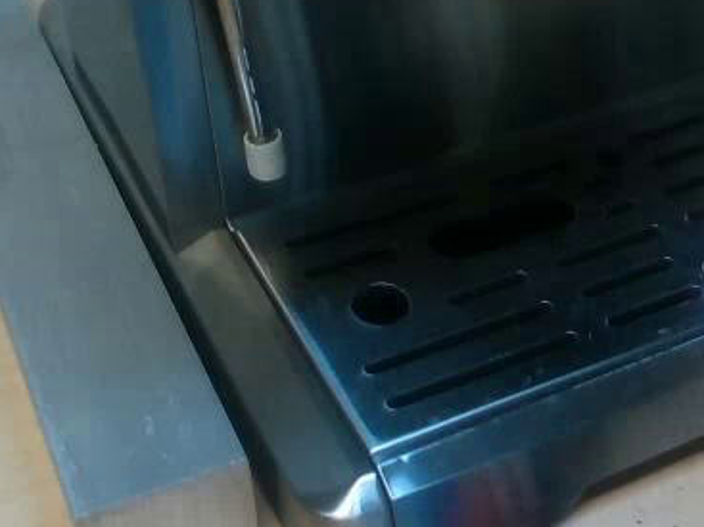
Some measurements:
The depth of point (292, 395) is 35.2 cm.
In this image, the depth of point (71, 382) is roughly 36.2 cm.
Point (71, 382) and point (292, 395) sit about 6.8 cm from each other.
Point (173, 349) and point (6, 66) differ in depth, and the closer of them is point (173, 349).
